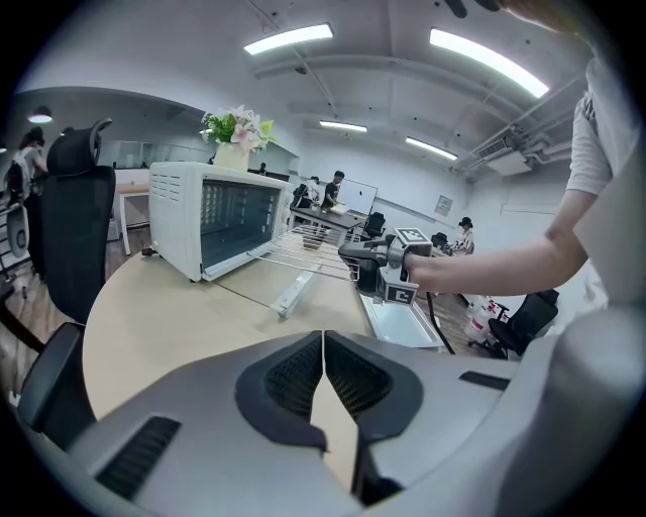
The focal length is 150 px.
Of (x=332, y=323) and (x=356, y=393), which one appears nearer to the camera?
(x=356, y=393)

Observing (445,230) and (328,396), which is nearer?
(328,396)

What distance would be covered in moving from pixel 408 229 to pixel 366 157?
5.14 meters

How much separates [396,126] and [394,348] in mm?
4749

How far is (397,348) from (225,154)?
53.6 cm

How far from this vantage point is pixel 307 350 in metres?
0.09

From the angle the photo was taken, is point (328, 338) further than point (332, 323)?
No

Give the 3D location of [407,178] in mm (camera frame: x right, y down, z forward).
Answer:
(2576, -2461, 3998)

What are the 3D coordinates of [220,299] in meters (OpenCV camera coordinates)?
(-0.235, 0.094, 0.304)

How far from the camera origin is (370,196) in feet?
14.80

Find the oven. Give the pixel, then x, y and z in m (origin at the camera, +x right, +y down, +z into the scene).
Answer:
(208, 216), at (-0.449, -0.164, 0.502)

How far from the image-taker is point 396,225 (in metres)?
4.55

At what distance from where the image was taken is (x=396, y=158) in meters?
3.91

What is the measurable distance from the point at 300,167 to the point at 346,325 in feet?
19.27

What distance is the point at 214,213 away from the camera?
524 mm

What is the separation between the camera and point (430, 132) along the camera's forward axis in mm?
2524

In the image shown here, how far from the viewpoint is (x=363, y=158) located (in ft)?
13.89

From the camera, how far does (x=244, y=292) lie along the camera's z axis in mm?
349
